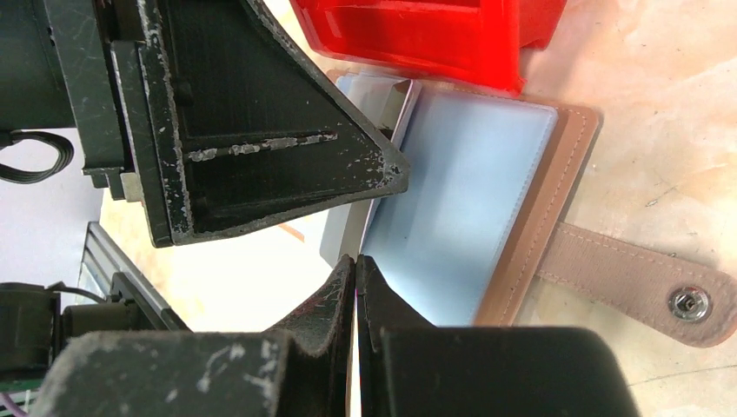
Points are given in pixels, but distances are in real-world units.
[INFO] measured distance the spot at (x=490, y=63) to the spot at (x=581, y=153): 4.7 centimeters.
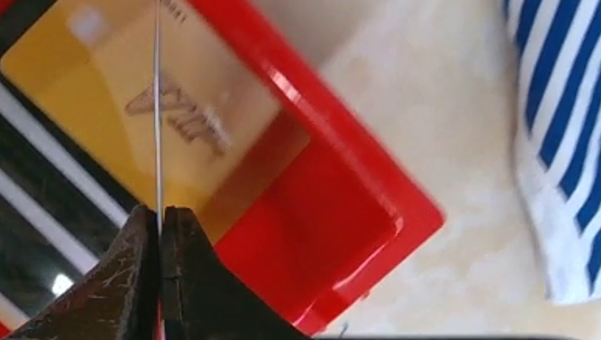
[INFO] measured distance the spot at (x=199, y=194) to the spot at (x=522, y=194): 11.7 centimeters.
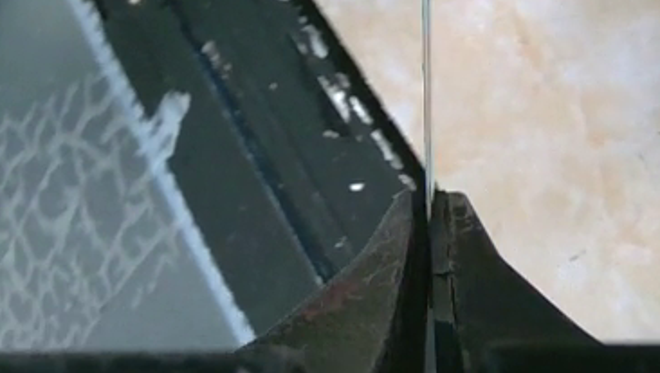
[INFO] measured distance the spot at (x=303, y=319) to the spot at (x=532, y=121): 19.6 centimeters.
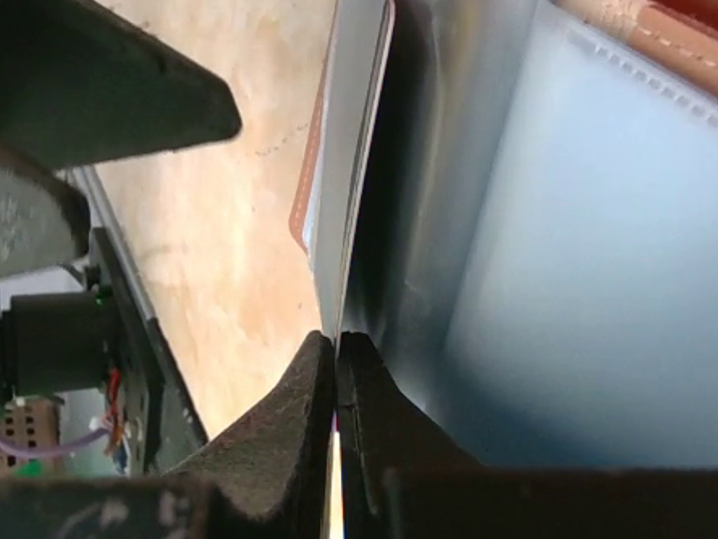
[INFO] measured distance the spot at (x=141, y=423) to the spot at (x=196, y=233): 12.8 centimeters.
